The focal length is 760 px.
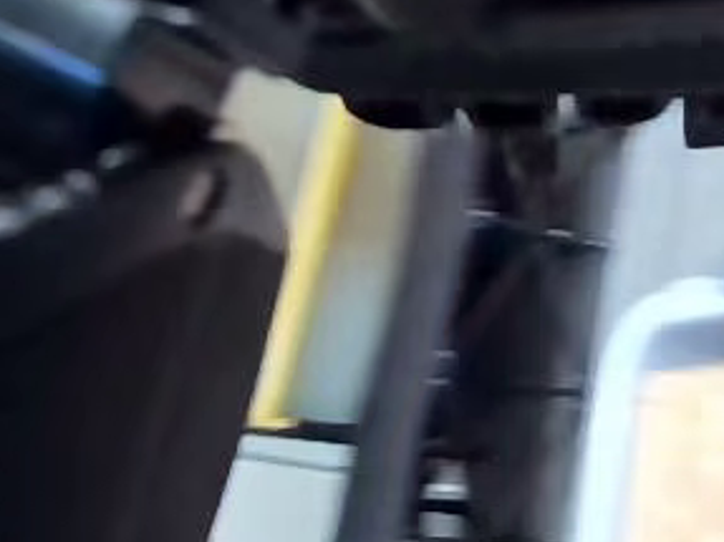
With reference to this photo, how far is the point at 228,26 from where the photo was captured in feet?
0.214

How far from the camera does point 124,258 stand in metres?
0.067

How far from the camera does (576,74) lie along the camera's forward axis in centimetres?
6.9

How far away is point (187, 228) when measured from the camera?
69 millimetres

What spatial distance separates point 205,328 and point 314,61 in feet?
0.087

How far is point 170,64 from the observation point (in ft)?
0.223

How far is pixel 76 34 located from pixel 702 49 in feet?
0.172

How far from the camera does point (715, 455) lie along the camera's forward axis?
303 mm

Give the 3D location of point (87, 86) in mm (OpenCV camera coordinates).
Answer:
(-21, -15, 66)

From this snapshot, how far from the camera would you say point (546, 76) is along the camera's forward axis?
70 mm

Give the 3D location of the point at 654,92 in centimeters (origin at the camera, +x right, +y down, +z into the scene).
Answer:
(2.9, -1.8, 7.2)

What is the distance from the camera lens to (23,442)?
0.211 feet

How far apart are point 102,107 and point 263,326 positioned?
26 millimetres

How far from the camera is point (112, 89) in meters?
0.067

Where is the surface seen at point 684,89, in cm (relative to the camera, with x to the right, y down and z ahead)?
(3.2, -1.8, 7.0)
